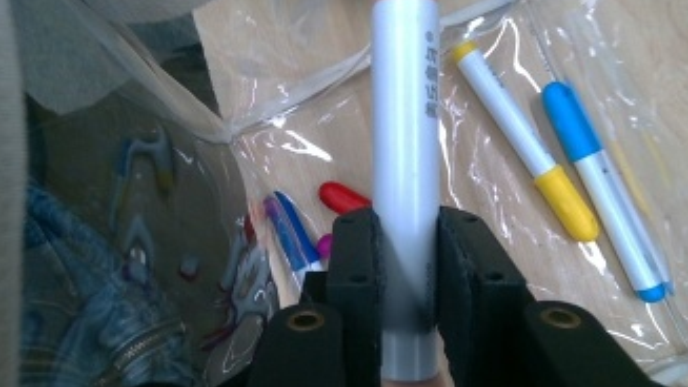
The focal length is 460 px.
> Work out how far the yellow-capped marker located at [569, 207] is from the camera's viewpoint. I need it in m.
0.253 meters
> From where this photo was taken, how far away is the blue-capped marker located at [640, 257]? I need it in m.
0.250 meters
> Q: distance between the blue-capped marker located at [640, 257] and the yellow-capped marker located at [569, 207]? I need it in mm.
47 millimeters
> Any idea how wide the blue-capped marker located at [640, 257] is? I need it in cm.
1.9 centimeters
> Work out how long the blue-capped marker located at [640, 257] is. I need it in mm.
133 millimeters
